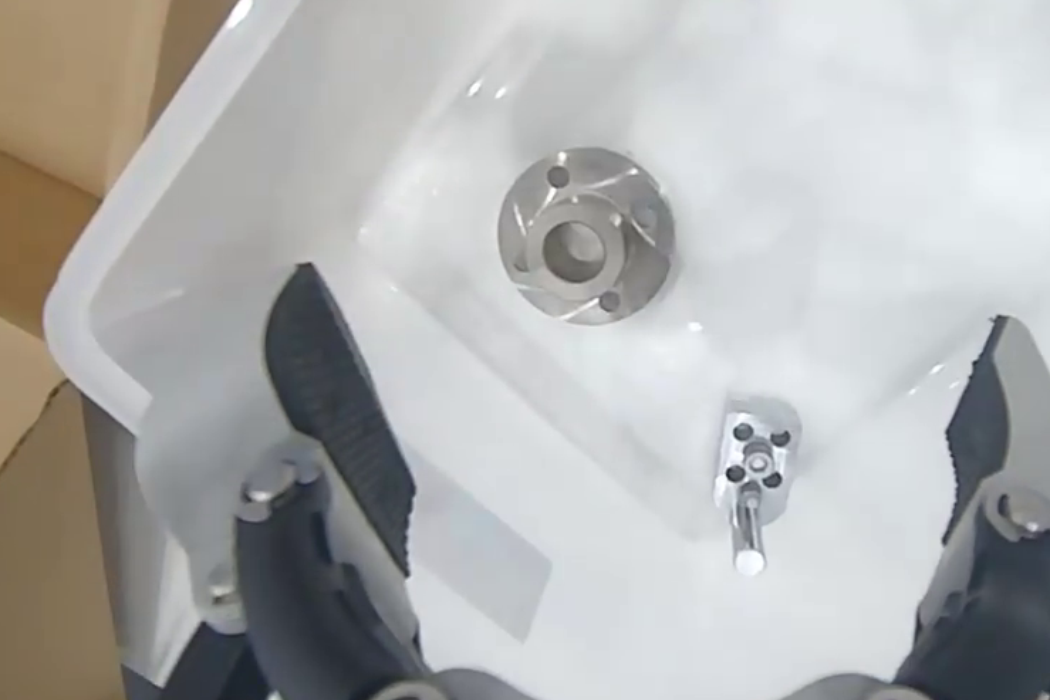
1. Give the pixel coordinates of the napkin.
This image doesn't seem to have a napkin in it.
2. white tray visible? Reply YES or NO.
YES
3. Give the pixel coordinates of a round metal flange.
x=583, y=236
